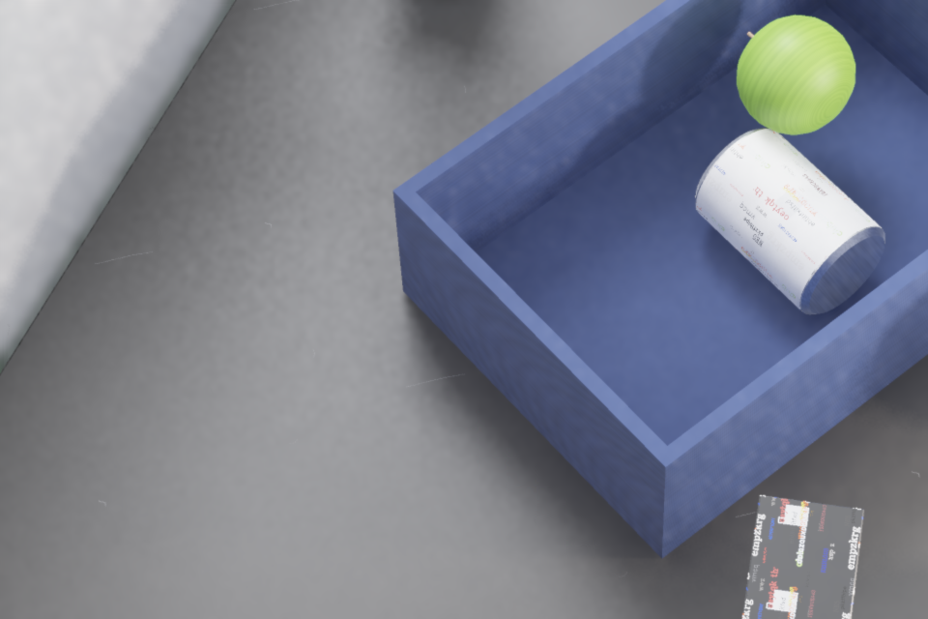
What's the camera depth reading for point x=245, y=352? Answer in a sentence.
The depth is 2.03 meters.
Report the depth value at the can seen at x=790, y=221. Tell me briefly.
Roughly 1.98 meters.
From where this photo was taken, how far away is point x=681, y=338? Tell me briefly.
Looks like 2.02 meters.
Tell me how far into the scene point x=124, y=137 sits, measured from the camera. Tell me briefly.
Somewhere near 2.10 meters.
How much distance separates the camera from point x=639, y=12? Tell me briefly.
Estimated at 2.16 meters.
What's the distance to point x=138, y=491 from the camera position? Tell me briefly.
Approximately 1.98 meters.
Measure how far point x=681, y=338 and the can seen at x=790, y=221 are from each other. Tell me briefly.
About 0.11 meters.
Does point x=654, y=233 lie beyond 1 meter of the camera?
yes
